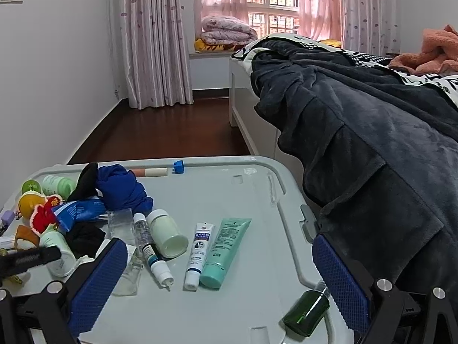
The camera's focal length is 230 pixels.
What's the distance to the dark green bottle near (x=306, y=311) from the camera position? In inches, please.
7.8 inches.

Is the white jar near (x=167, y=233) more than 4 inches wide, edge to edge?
No.

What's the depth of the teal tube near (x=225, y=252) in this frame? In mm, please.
274 millimeters.

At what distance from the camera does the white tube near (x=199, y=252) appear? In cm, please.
28.7 centimeters.

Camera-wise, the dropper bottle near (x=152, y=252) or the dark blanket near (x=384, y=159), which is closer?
The dark blanket.

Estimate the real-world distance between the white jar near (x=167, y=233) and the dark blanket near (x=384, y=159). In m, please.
0.293 meters.

